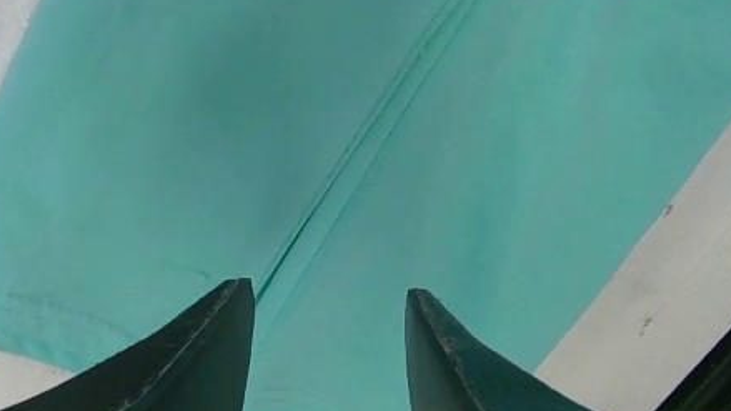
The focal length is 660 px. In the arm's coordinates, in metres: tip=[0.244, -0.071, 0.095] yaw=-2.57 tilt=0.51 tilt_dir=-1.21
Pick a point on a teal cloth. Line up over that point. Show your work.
Teal cloth: pixel (345, 64)
Going straight down, the gripper lands at: (308, 183)
Offset right in the picture ≈ 0.013 m
Offset up in the picture ≈ 0.040 m
Picture right, in the arm's axes = (cos(yaw), sin(yaw)) = (cos(-2.57), sin(-2.57)) = (-0.841, -0.541)
Picture up, in the arm's axes = (-sin(yaw), cos(yaw)) = (0.541, -0.841)
Move = offset right × picture right + offset up × picture up = 0.013 × (-0.841, -0.541) + 0.040 × (0.541, -0.841) = (0.011, -0.041) m
Goal = tip + move = (0.244, -0.071) + (0.011, -0.041) = (0.255, -0.112) m
Length of the move = √(0.011² + (-0.041)²) = 0.042 m
Already lined up (within 0.02 m)? 0.042 ≥ 0.02, so no
